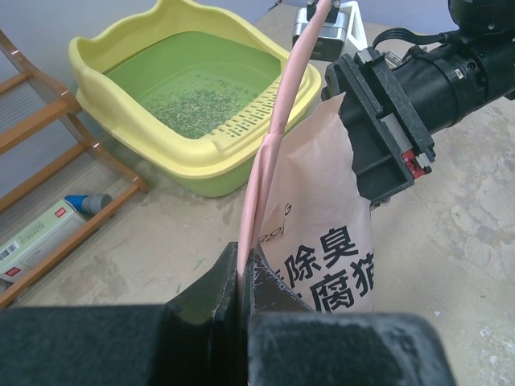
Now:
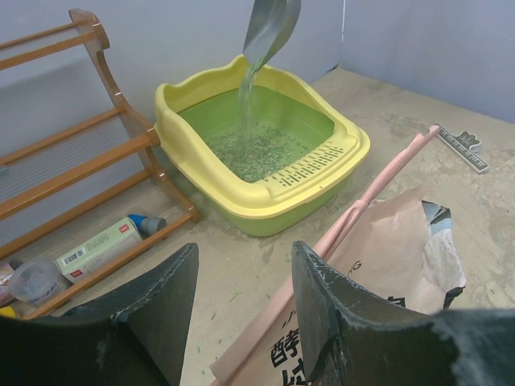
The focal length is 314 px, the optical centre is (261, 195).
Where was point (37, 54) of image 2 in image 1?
out of view
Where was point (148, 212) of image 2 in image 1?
[90, 190]
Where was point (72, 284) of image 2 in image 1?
[11, 283]
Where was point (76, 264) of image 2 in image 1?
[10, 261]
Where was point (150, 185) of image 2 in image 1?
[88, 160]
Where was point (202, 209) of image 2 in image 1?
[150, 178]
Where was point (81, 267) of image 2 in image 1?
[17, 263]
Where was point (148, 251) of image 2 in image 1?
[96, 232]
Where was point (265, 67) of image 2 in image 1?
[197, 7]
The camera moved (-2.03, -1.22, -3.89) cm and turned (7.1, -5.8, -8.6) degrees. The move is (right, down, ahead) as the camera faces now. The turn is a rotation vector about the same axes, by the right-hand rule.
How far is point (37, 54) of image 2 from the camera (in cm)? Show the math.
Same point in image 1: out of view, so can't triangulate
Estimated depth: about 35.4 cm
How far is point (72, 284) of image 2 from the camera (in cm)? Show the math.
Same point in image 1: (11, 283)
Lens distortion: small
Without the rotation = (11, 283) rotated by (-7.1, 5.8, 8.6) degrees = (39, 283)
Disparity in x = 39 - 72 = -33 px
Pixels from centre = 39 - 261 = -222 px
Depth = (focal length * move right - pixels from centre * move ahead) / disparity = (314 * (-2.03) - (-222) * (-3.89)) / (-33) = (-637.42 - 863.58) / (-33) = -1501 / (-33) = 45.5 cm
